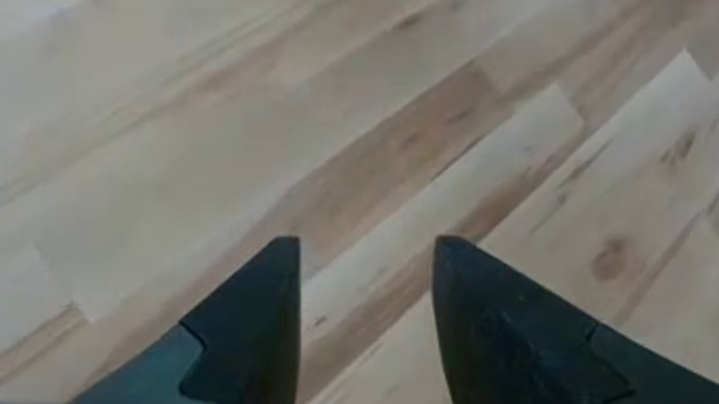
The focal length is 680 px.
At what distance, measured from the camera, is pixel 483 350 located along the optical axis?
8.5 cm

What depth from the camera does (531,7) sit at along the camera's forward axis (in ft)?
1.544

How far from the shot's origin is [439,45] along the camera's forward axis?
423mm

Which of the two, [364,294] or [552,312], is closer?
[552,312]

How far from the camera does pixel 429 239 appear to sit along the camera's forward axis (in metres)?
0.379

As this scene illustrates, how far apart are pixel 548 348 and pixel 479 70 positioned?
378 millimetres

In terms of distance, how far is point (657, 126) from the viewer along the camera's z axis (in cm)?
49.5

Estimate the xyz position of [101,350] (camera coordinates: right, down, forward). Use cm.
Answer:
(-11.1, 6.3, 28.7)

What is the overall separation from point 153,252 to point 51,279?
0.149 feet

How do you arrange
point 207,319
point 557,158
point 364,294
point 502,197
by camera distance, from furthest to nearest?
point 557,158 → point 502,197 → point 364,294 → point 207,319

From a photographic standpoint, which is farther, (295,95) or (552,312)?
(295,95)

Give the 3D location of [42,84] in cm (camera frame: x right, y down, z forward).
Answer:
(-14.8, -5.5, 30.4)

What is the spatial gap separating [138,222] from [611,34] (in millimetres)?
369

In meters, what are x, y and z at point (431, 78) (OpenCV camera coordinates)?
(0.043, -0.075, 0.412)

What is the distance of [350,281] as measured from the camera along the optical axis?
0.350 m

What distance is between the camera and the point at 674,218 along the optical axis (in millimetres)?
474

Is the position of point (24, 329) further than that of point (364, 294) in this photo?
No

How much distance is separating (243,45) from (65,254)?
5.66 inches

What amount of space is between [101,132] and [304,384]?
5.99 inches

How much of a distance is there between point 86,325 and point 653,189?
0.372 metres

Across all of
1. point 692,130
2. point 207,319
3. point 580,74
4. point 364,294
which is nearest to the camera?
point 207,319

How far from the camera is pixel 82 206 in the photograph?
0.979 ft

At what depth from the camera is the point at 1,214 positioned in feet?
0.925
